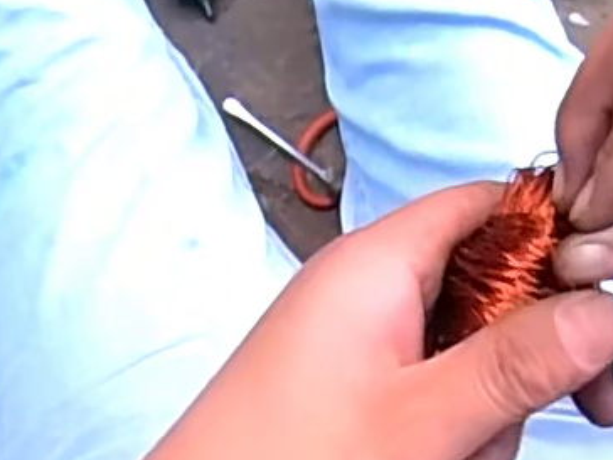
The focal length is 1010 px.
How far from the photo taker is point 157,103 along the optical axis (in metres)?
0.54

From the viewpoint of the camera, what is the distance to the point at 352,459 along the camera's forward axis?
0.744ft

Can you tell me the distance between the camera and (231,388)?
0.24m

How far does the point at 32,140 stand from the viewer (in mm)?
522

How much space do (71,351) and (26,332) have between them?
3.2cm

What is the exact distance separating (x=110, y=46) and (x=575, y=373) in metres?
0.38

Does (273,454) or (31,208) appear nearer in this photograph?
(273,454)

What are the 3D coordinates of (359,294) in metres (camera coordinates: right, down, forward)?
(0.013, 0.015, 0.241)

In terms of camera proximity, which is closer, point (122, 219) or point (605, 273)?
point (605, 273)

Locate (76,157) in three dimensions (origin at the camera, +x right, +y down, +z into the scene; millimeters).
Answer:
(-116, -37, 516)

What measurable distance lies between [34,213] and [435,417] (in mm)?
332

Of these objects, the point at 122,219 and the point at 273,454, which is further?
the point at 122,219

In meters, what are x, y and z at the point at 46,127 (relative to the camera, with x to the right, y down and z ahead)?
(-0.133, -0.053, 0.521)

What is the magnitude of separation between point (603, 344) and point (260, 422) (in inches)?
3.10

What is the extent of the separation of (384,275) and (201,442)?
0.191 feet

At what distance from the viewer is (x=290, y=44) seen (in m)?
0.75

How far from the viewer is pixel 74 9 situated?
1.761ft

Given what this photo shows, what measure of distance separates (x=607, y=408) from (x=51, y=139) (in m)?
0.34

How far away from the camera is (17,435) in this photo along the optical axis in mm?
491

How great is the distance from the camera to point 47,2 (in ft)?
1.75

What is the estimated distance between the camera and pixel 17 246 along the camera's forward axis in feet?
1.68
